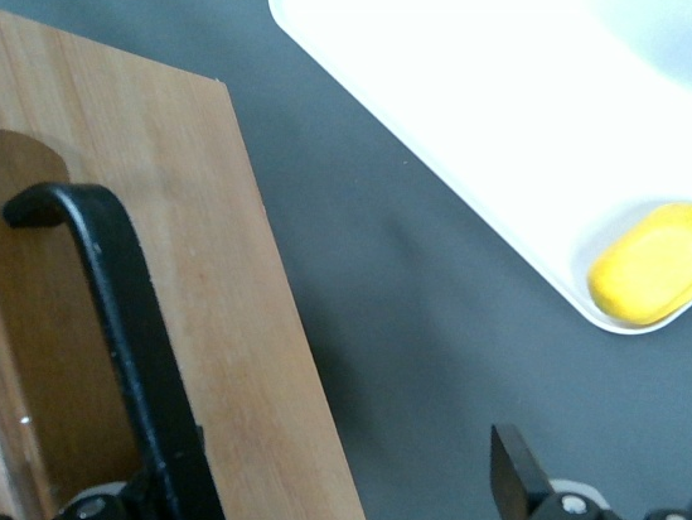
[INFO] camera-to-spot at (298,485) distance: 184 mm
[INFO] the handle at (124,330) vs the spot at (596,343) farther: the spot at (596,343)
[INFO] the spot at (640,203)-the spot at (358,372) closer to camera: the spot at (640,203)
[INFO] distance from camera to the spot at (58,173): 156 mm
